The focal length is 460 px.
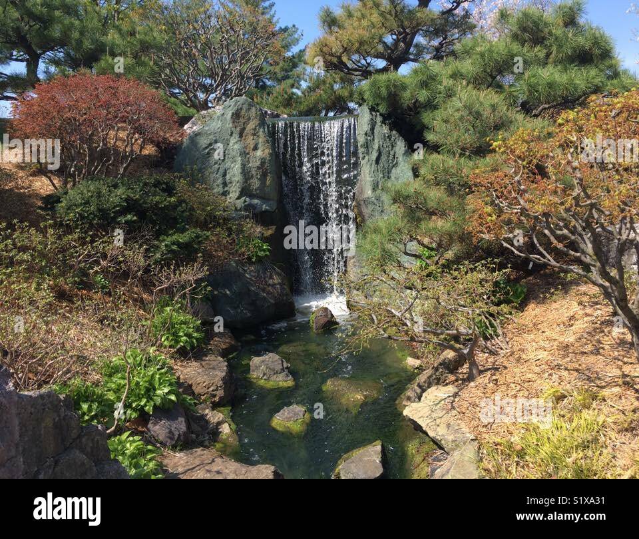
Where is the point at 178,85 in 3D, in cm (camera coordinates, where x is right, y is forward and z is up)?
(-566, 1853, 737)

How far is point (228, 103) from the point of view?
46.3 ft

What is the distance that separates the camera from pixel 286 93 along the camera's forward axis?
2103 cm

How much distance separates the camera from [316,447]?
21.9 ft

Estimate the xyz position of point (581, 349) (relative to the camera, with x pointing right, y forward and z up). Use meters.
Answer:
(3.83, 6.77, -1.17)

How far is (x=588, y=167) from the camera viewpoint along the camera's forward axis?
251 inches

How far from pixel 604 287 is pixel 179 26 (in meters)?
18.9

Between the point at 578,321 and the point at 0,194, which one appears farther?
the point at 0,194

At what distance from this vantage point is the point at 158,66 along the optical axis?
1861 cm

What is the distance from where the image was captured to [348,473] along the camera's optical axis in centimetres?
585

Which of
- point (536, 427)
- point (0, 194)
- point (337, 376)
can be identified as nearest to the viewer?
point (536, 427)

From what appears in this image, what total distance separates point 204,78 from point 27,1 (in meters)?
6.82

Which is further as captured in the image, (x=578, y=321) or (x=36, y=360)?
(x=578, y=321)

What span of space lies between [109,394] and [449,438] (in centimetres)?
444

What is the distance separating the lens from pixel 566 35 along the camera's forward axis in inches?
418

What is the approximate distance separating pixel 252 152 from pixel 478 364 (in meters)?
9.34

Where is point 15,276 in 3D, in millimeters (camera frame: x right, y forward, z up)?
(-5136, 7824, -118)

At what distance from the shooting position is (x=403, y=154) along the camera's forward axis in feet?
45.3

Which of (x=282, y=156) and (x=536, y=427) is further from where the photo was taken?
(x=282, y=156)

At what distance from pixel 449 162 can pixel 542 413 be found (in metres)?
4.91

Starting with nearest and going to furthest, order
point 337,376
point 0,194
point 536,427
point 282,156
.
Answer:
point 536,427
point 337,376
point 0,194
point 282,156

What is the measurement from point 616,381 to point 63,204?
10052 millimetres

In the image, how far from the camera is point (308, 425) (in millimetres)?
7266
